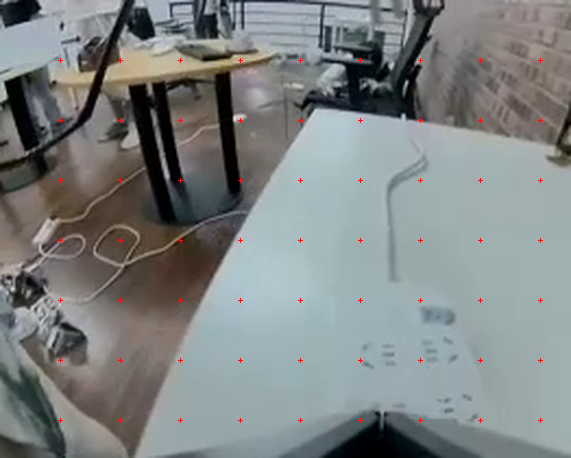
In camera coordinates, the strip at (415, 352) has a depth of 20.6 centimetres.
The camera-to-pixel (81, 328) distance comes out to 124.5 centimetres.
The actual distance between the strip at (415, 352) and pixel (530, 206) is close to 32.2 centimetres.
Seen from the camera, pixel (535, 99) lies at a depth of 79.7 centimetres.
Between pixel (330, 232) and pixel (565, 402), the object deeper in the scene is pixel (330, 232).
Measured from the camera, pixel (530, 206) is 37.2 centimetres away.
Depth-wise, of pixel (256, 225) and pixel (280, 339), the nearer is pixel (280, 339).
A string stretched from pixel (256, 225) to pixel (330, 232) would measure 7.9 centimetres.
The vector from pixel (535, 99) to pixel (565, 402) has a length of 100.3 centimetres.
